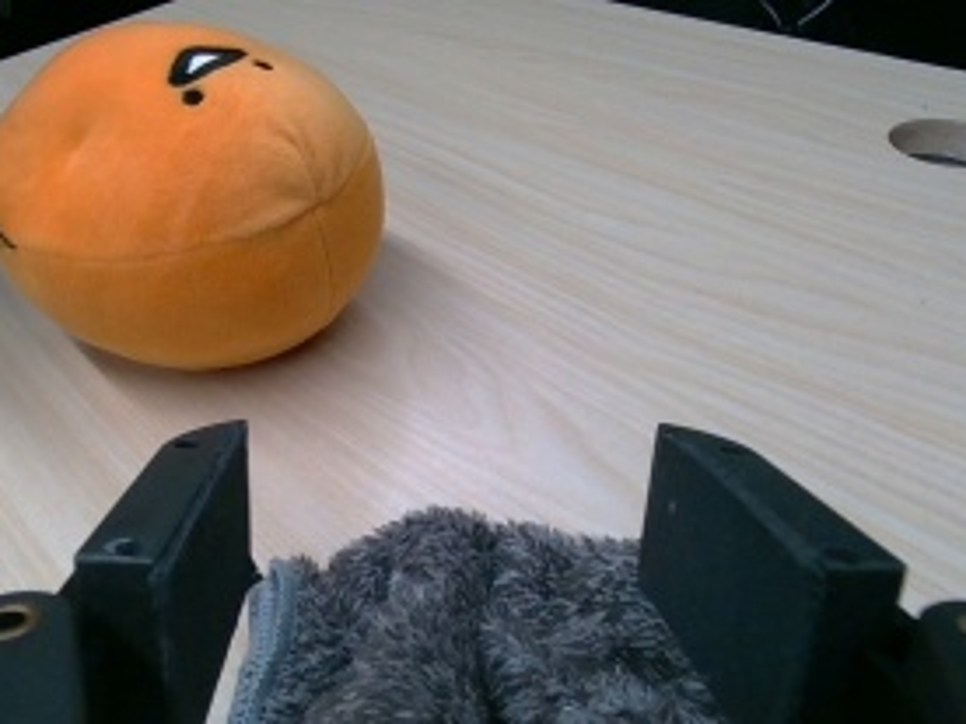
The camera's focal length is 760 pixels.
est. distance the limp grey cloth at column 474, row 697 to the orange ball at column 169, row 187:
16.0 centimetres
the orange ball est. width:
11.9 centimetres
sensor-to-orange ball distance:
21.4 centimetres
the limp grey cloth range from camera:
12.9 centimetres
